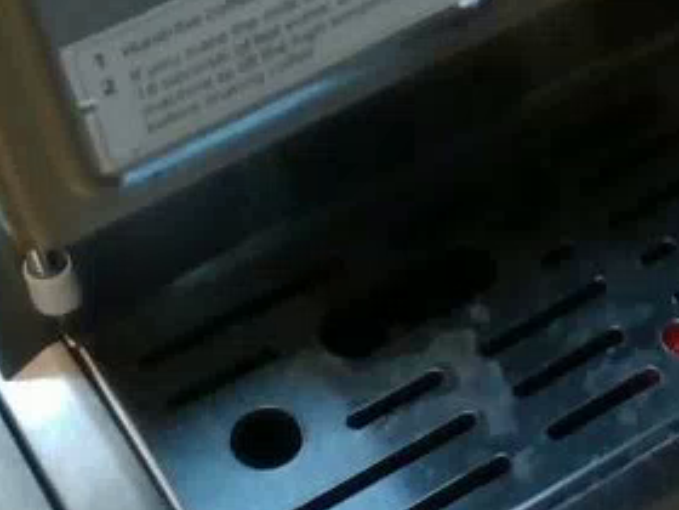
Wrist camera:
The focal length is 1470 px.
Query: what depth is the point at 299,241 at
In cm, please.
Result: 42.4cm.
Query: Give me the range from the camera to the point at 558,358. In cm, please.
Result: 39.5cm.
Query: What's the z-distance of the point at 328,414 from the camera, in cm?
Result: 38.9cm.
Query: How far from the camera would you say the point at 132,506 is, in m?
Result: 0.380m.
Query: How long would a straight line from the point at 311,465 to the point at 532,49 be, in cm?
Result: 14.2cm.
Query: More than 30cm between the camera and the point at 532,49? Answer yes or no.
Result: Yes.
